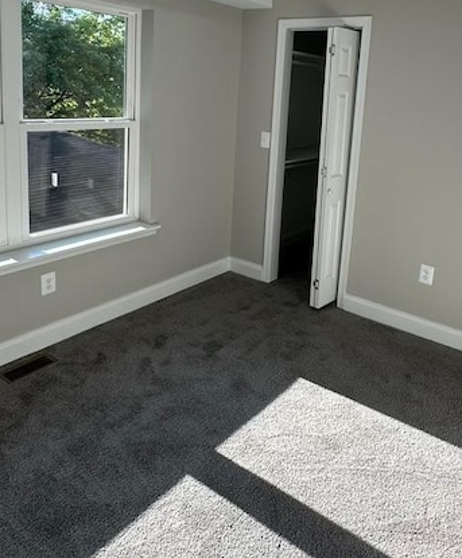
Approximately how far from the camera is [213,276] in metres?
4.29

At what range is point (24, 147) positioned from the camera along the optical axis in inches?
111

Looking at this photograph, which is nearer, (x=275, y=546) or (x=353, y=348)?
(x=275, y=546)

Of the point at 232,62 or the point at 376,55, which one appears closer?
the point at 376,55

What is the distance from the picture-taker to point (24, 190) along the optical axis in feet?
9.55

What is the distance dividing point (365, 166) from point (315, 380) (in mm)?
1433

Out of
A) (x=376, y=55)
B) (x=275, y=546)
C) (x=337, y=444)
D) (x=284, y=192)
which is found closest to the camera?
(x=275, y=546)

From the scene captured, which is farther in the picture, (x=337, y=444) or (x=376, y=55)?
(x=376, y=55)

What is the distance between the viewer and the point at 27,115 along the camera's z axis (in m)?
2.80

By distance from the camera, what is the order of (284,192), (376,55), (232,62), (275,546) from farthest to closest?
(284,192), (232,62), (376,55), (275,546)

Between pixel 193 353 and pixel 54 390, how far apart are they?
2.53ft

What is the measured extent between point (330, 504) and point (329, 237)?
1877 mm

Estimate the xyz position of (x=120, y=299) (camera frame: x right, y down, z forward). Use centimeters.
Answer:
(-72, 12, 358)

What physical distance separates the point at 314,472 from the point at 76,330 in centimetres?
172

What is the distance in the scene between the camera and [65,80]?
2.92 meters

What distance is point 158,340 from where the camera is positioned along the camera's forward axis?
131 inches

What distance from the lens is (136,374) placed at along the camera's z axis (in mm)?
2986

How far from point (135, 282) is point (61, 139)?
1.10 meters

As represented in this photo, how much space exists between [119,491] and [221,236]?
238 centimetres

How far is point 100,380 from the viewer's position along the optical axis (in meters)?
2.92

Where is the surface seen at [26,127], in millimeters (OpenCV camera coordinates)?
(-1093, -819, 2788)

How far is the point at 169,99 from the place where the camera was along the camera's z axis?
341 centimetres

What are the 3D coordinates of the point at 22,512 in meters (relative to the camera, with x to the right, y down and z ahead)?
(-0.75, 0.82, 2.12)
